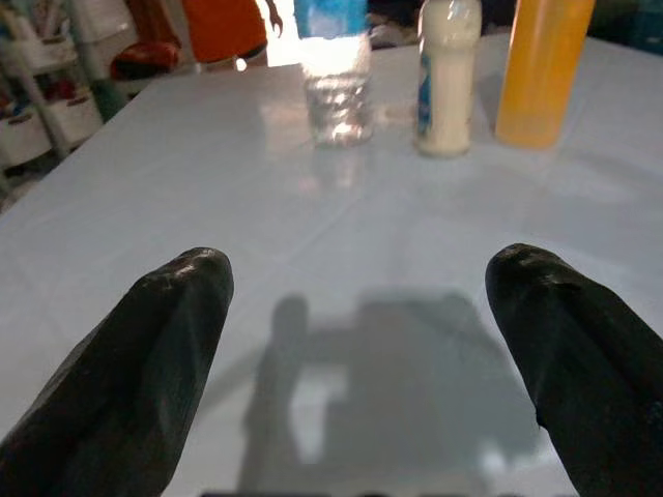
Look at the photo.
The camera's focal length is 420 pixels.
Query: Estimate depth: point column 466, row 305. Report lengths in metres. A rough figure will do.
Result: ~0.20 metres
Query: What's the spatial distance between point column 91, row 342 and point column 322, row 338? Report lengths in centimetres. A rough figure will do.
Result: ~14 centimetres
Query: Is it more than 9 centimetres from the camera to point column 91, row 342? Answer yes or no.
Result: no
